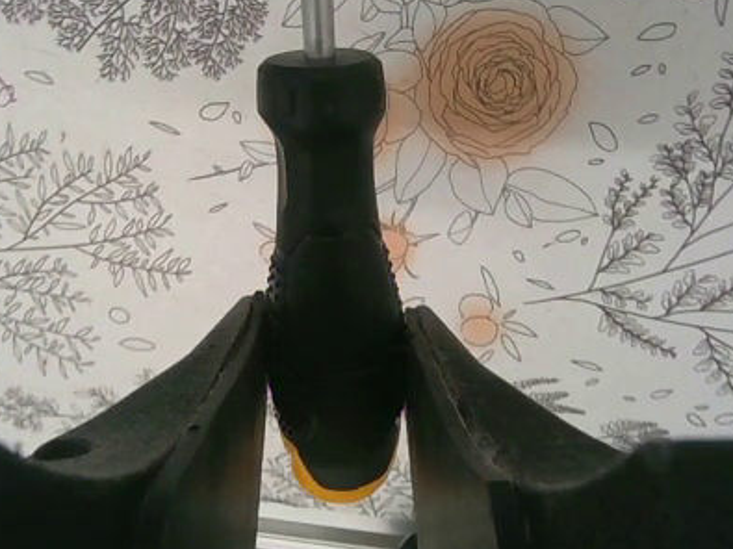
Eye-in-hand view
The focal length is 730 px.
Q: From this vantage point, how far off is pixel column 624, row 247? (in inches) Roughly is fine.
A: 8 in.
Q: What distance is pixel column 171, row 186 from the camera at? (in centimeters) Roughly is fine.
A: 20 cm.
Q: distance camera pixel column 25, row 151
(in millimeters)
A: 203 mm.
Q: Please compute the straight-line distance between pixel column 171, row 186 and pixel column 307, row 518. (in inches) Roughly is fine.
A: 5 in.
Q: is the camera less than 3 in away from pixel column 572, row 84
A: No.
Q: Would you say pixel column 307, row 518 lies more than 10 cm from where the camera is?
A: Yes.
